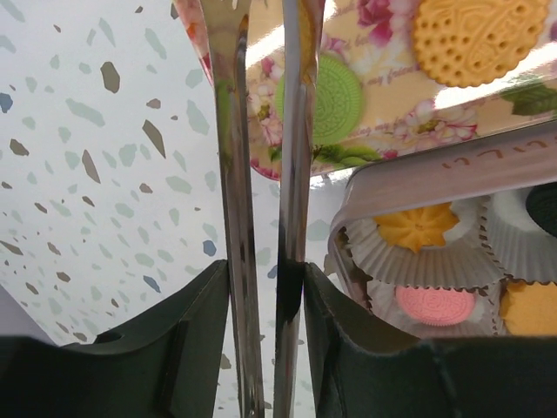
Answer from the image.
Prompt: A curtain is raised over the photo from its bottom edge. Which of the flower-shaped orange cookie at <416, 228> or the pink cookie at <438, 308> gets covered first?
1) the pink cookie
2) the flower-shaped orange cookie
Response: 1

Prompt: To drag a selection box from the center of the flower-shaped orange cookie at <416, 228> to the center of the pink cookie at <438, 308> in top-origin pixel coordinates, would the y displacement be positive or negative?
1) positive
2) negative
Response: 1

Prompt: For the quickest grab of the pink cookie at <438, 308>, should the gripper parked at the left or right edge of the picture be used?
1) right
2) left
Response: 1

